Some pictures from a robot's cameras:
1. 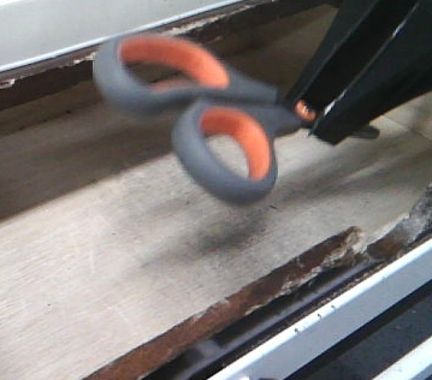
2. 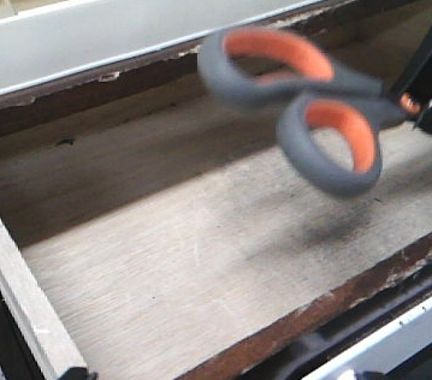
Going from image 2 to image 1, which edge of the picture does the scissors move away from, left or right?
right

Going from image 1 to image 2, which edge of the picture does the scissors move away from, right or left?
left

